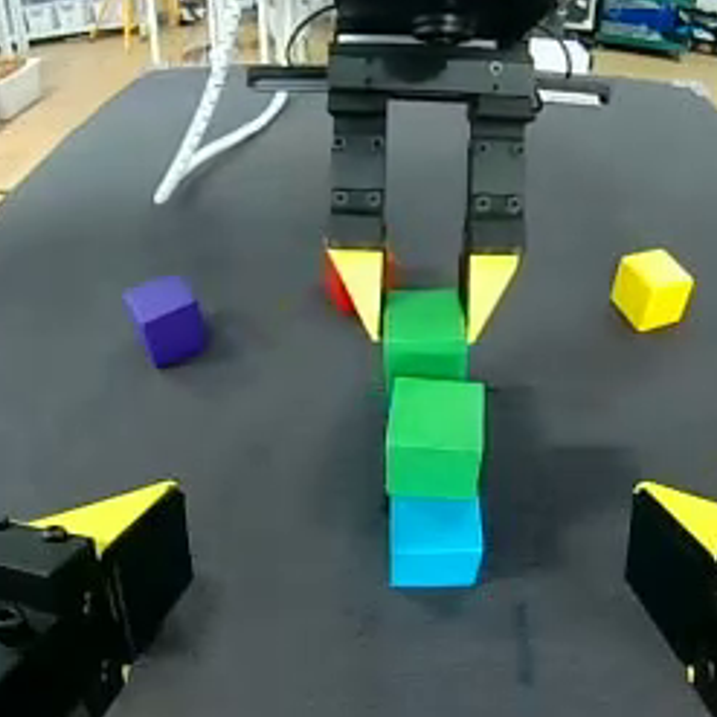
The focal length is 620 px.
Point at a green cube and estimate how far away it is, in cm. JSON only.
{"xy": [433, 428], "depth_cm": 18.8}
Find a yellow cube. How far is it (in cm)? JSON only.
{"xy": [654, 285], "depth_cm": 30.5}
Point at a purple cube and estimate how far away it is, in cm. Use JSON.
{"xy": [164, 306], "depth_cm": 27.3}
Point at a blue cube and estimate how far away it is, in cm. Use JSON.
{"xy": [433, 529], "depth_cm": 19.0}
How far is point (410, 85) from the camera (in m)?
0.212
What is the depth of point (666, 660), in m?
0.173
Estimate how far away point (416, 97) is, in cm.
22.2
